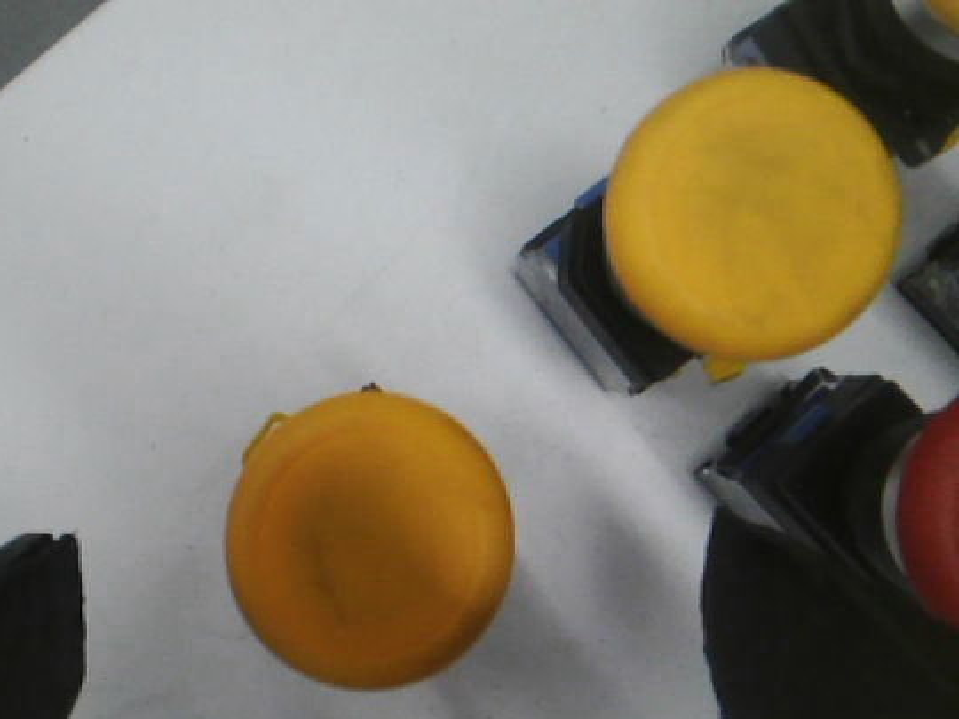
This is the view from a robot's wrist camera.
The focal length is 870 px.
Operator: width of the yellow button located at <752, 208>? Report lengths in cm. Digits only.
Robot: 3.8
